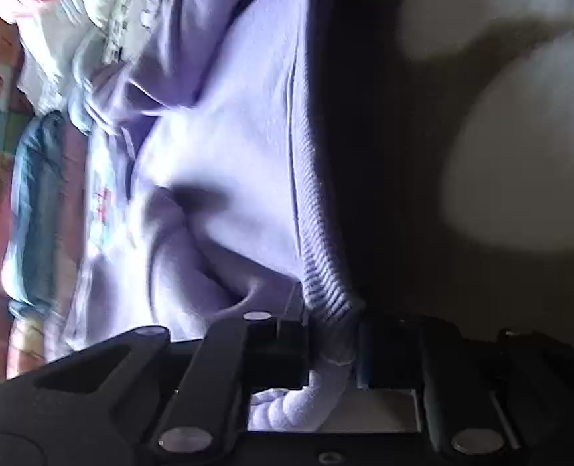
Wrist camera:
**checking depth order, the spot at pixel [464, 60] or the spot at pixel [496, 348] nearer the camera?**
the spot at pixel [496, 348]

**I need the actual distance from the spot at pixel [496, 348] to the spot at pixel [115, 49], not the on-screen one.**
0.989 metres

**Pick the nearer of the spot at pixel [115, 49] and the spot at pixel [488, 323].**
the spot at pixel [488, 323]

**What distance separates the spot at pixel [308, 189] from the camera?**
0.121 metres

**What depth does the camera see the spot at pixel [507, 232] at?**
0.119 metres

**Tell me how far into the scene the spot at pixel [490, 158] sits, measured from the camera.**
0.124 metres

